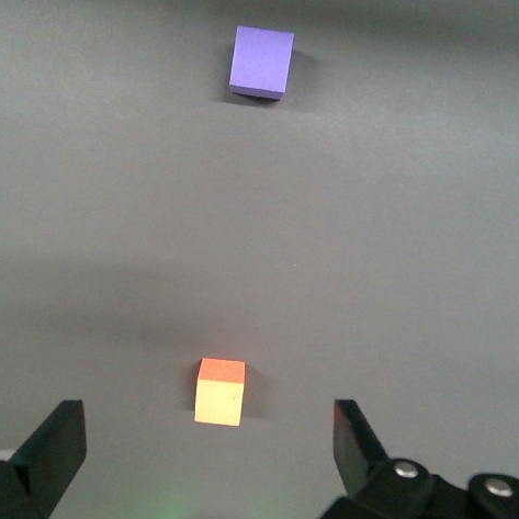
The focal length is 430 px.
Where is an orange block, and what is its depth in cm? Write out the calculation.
Position in the image: (222, 378)
Endpoints: (216, 422), (223, 360)
Span in the image = √((223 − 216)² + (422 − 360)²) = 62 px
Actual span ≈ 8.1 cm
Distance from the camera = focal length × actual span ÷ span in the image = 430 × 8.1 ÷ 62 = 56.2 cm
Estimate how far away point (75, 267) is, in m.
0.58
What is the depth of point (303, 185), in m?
0.54
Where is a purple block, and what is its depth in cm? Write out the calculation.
Position in the image: (261, 49)
Endpoints: (232, 59), (289, 67)
Span in the image = √((289 − 232)² + (67 − 59)²) = 58 px
Actual span ≈ 6.1 cm
Distance from the camera = focal length × actual span ÷ span in the image = 430 × 6.1 ÷ 58 = 45.2 cm
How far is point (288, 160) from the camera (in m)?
0.53
